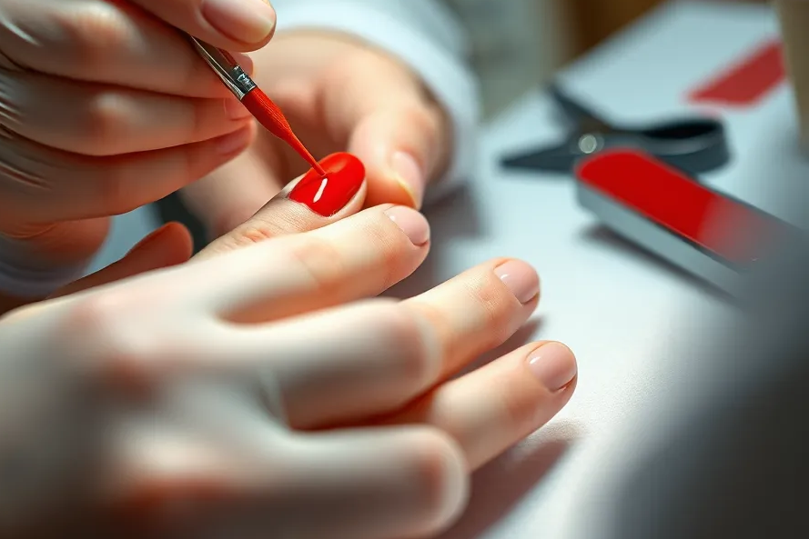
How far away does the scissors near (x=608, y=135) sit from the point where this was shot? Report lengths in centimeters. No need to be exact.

50 centimeters.

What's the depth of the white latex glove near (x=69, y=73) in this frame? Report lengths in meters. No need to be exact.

0.39 meters.

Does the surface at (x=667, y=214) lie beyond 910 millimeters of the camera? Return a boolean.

False

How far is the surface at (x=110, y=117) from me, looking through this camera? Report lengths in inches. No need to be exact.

16 inches.

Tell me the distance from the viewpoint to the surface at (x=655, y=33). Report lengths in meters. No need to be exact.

0.59 meters.

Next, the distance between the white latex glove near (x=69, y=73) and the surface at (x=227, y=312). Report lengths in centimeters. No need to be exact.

8 centimeters.

